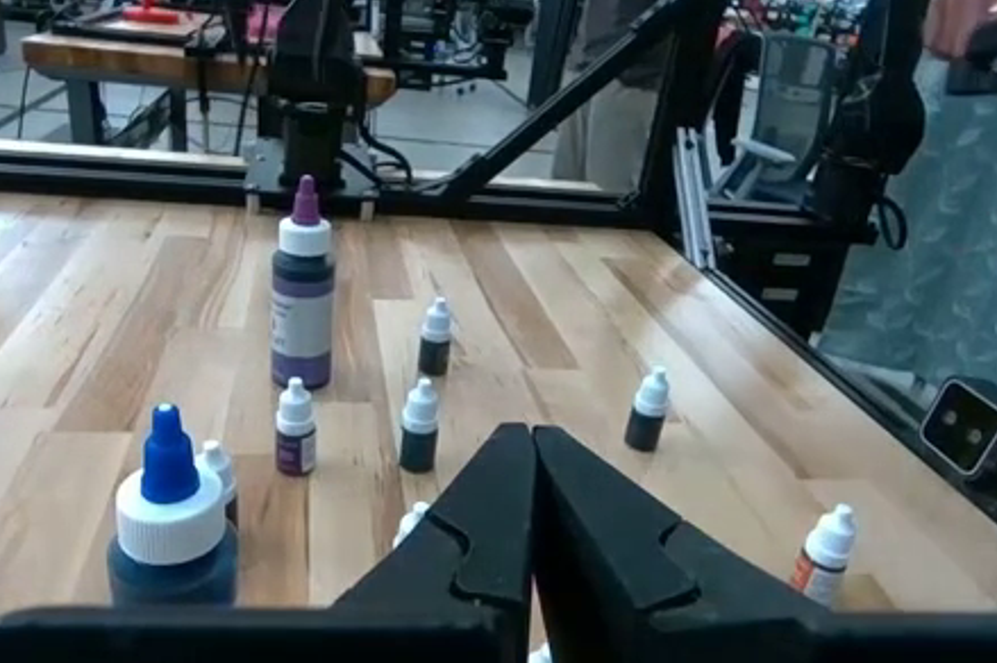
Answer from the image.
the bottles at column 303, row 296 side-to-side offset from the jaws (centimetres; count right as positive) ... -10.3
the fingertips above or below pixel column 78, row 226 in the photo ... below
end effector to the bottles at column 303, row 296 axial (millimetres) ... 282
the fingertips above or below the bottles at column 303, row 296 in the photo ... below
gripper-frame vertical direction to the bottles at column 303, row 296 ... down
